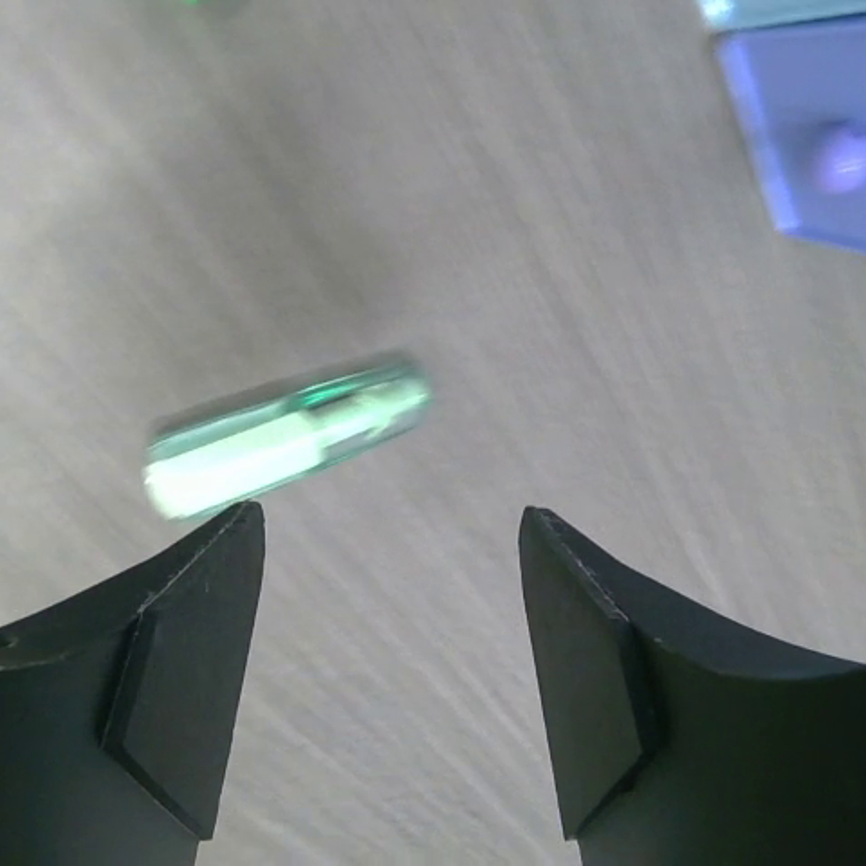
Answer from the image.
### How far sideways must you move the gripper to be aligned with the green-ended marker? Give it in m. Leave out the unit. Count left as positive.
0.043

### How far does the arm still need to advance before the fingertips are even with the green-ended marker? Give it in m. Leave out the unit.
0.045

